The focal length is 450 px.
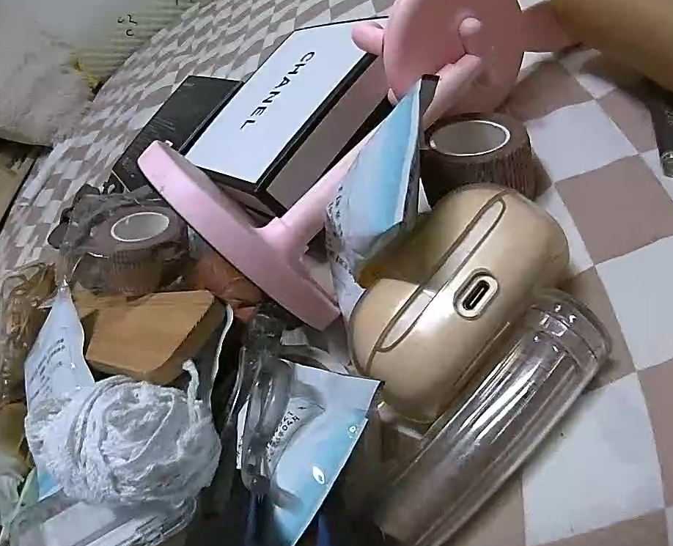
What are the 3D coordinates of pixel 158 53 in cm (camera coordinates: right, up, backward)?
(-28.2, 38.9, -66.6)

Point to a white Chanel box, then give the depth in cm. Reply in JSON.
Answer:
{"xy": [289, 107], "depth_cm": 18.9}

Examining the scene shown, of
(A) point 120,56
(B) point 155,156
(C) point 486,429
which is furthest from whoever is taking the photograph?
(A) point 120,56

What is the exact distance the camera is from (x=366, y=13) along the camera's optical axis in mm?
309

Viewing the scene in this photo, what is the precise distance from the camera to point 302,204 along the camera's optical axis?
0.484ft

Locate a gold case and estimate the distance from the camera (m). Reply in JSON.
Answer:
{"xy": [457, 297], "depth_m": 0.110}

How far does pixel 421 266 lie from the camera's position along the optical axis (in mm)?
118

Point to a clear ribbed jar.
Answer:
(494, 429)

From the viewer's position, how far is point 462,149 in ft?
0.472

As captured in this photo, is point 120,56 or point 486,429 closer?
point 486,429

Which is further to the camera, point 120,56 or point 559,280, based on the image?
point 120,56

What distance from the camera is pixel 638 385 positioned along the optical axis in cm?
10.0

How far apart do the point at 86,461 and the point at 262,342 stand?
70mm

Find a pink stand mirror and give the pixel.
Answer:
[274, 231]

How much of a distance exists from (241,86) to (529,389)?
0.769 feet

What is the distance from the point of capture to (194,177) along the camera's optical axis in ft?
0.430

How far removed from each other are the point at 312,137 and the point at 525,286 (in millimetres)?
103

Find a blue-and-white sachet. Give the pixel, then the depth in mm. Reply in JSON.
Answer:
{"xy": [311, 444], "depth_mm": 100}

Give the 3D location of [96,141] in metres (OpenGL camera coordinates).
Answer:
(-0.326, 0.202, -0.557)

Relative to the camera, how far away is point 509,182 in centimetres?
14.2

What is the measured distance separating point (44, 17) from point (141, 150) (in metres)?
0.878

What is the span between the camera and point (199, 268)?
192 mm
